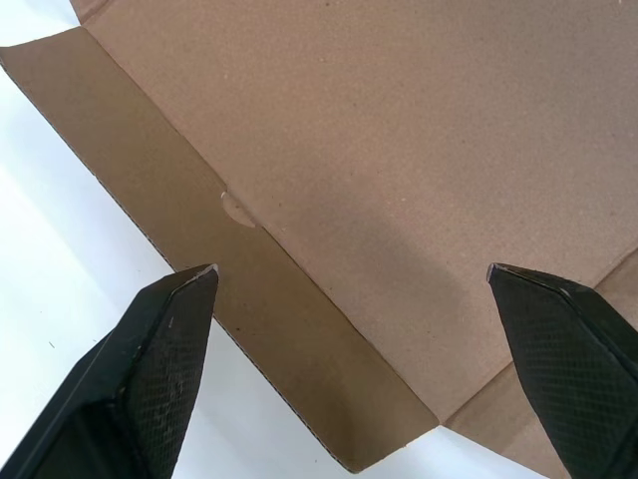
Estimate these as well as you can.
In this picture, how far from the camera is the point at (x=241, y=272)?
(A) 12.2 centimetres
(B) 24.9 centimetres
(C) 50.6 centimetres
(A) 12.2 centimetres
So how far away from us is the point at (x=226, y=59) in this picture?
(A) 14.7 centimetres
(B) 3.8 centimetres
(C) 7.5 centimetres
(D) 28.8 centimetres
(A) 14.7 centimetres
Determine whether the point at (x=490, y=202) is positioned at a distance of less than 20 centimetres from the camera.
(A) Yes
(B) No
(A) Yes
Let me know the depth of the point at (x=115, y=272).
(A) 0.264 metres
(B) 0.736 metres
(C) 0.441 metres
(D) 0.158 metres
(D) 0.158 metres
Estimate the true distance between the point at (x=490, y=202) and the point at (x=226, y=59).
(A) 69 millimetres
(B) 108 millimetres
(B) 108 millimetres
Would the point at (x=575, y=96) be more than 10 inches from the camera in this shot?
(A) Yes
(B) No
(B) No
